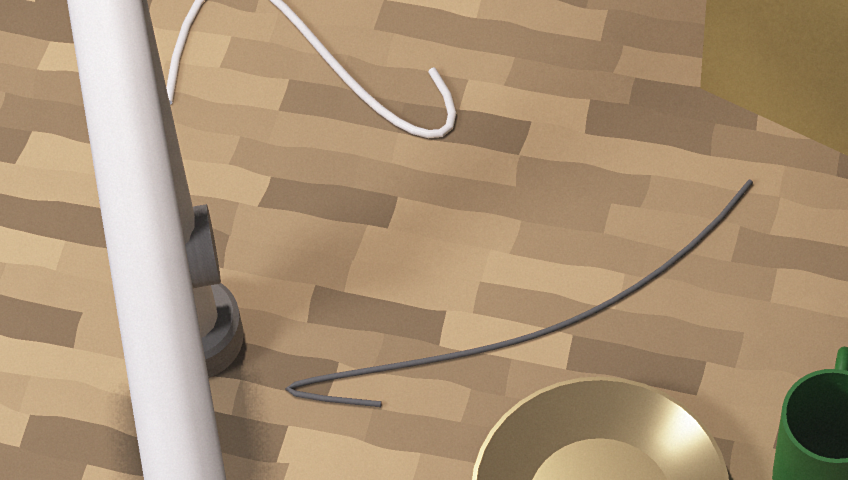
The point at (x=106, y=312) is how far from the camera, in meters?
1.9 m.

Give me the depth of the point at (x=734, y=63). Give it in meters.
1.9 m.

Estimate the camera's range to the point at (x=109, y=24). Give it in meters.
1.4 m.

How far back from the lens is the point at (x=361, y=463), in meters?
1.8 m.

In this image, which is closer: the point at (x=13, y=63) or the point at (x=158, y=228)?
The point at (x=158, y=228).

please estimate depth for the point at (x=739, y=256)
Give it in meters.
1.8 m.

